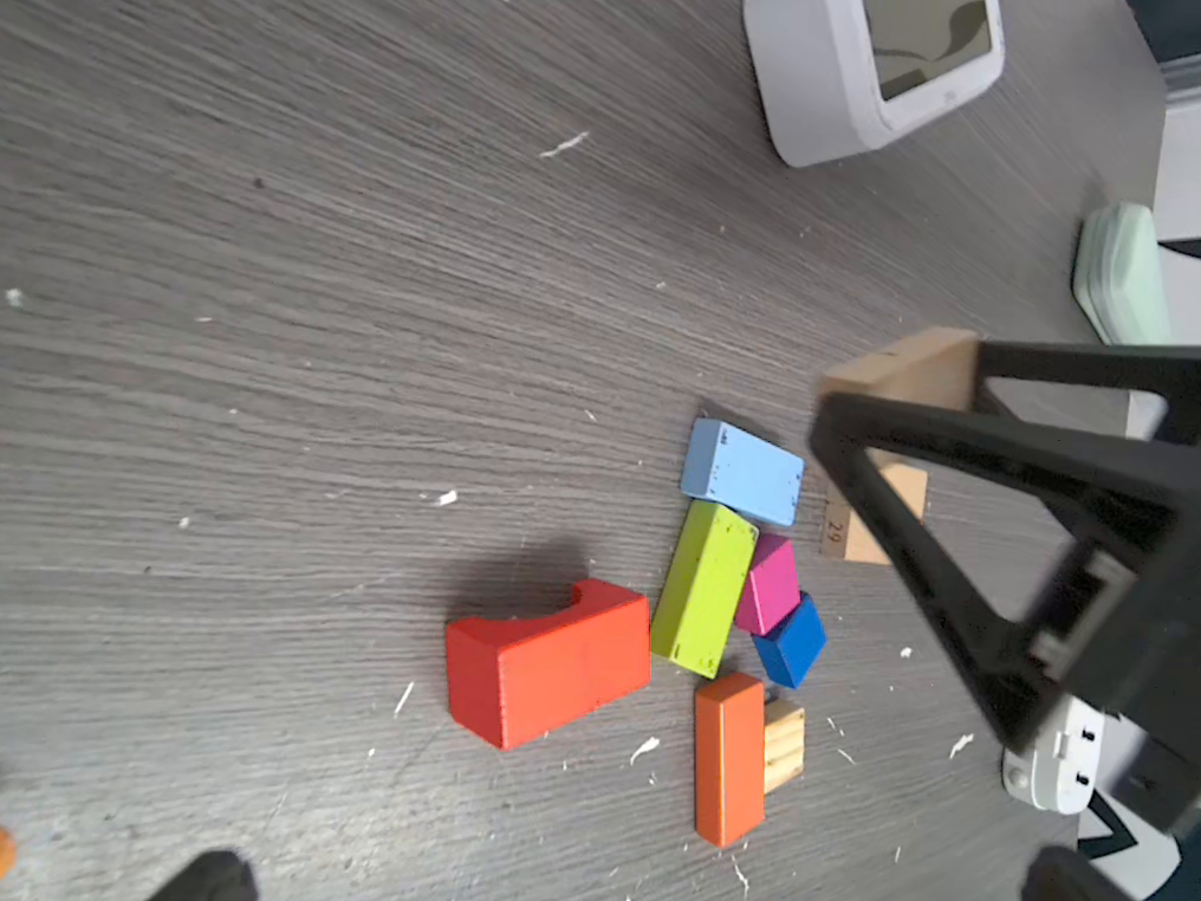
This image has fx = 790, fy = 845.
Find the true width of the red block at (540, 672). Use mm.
It measures about 33 mm.
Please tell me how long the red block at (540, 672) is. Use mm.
About 66 mm, I think.
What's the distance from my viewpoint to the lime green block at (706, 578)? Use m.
Roughly 0.308 m from the viewpoint.
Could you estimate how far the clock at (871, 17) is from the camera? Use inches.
Depth: 11.8 in.
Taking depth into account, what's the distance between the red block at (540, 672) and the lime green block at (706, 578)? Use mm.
I get 94 mm.
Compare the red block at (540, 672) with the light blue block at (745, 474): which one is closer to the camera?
The red block is the nearer one.
